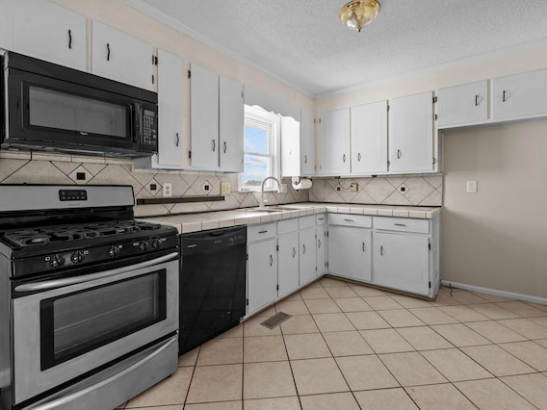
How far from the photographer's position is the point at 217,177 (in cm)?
296

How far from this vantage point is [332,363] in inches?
75.2

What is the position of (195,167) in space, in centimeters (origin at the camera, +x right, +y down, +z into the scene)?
(-64, -30, 242)

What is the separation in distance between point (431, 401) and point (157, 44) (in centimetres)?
289

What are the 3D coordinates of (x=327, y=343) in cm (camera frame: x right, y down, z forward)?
(40, 101, 215)

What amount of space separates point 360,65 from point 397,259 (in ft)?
6.85

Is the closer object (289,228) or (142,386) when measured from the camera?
(142,386)

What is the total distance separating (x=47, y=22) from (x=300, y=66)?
2222mm

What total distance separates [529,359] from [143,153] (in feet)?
9.52

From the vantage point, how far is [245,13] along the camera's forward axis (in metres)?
2.20

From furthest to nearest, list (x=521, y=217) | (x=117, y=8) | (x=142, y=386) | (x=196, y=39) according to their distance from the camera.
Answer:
(x=521, y=217)
(x=196, y=39)
(x=117, y=8)
(x=142, y=386)

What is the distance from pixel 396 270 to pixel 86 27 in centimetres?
326

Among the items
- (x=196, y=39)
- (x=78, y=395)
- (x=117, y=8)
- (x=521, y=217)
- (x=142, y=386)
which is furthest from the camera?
(x=521, y=217)

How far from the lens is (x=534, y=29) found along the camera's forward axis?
242 cm

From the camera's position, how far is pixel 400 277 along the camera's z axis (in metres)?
3.05

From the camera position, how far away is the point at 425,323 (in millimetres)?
2437

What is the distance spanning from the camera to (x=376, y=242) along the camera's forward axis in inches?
125

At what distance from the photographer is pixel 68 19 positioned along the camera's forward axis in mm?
1723

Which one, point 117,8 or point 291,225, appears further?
point 291,225

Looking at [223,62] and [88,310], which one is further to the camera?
[223,62]

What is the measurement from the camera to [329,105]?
396cm

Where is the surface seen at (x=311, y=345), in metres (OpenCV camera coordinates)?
(0.27, 1.02, 2.11)

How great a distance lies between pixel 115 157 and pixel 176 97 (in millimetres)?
643
